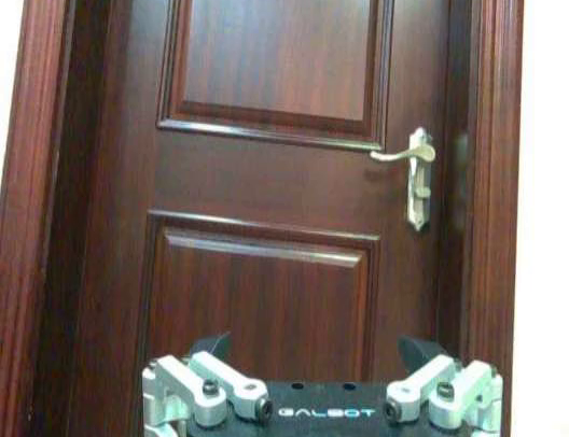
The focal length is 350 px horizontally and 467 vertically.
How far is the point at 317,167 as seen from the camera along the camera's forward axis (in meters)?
0.666

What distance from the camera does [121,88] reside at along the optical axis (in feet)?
2.229

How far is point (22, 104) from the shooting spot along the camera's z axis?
56.2cm

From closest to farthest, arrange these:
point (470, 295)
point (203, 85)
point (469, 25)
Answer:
point (470, 295) → point (469, 25) → point (203, 85)

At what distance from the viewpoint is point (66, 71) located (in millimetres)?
582

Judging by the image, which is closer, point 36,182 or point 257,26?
point 36,182

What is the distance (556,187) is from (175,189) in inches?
26.01

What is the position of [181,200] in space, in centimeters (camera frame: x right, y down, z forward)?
(-20.8, -2.5, 66.3)

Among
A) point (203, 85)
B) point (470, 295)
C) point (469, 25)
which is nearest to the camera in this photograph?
point (470, 295)

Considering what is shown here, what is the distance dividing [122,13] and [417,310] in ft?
2.337

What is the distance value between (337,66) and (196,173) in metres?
0.314

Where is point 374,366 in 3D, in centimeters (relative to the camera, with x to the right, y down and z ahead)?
(15.3, 20.6, 63.8)

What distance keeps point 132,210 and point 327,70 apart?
42.3cm

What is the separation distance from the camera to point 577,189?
0.555 meters

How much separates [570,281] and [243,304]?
1.800 feet

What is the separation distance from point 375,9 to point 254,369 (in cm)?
57.2

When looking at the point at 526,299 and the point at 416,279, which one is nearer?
the point at 526,299

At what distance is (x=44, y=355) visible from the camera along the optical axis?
57.0cm

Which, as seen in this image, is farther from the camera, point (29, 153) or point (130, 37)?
point (130, 37)

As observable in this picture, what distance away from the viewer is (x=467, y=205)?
56.5 centimetres

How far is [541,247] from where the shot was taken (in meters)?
0.550

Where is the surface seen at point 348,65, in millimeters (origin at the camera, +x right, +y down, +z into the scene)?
(111, -224, 681)

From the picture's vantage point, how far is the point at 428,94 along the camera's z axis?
674 mm
